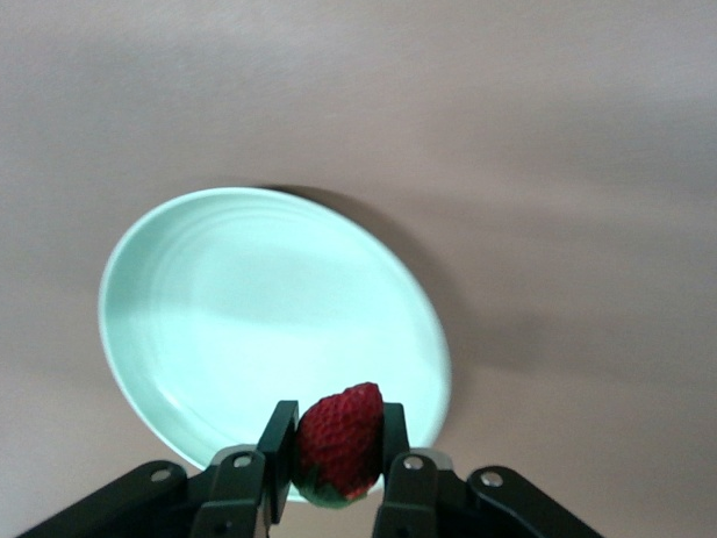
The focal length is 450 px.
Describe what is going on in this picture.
A black two-fingered gripper is holding a red strawberry at the bottom of the view. Behind it is a pale mint-green plate with nothing else on it, resting on a plain pinkish-beige surface. The plate casts a dark shadow to its right.
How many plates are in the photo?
There is one plate.
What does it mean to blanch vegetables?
Boil briefly, then cool in ice water
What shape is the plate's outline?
Round, looking slightly oval here
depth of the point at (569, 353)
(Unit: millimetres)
230
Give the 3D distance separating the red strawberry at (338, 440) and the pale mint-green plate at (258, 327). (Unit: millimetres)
138
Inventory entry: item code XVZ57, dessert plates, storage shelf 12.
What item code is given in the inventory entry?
The item code is XVZ57.
